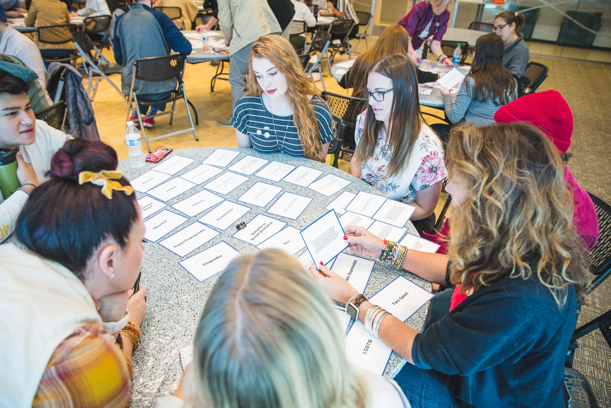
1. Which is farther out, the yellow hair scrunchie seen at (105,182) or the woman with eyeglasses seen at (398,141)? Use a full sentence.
Between the woman with eyeglasses seen at (398,141) and the yellow hair scrunchie seen at (105,182), the one that lies farther from the camera is the woman with eyeglasses.
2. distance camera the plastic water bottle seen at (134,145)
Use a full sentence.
The plastic water bottle seen at (134,145) sits 4.9 ft from the camera.
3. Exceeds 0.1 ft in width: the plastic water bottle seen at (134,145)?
Yes.
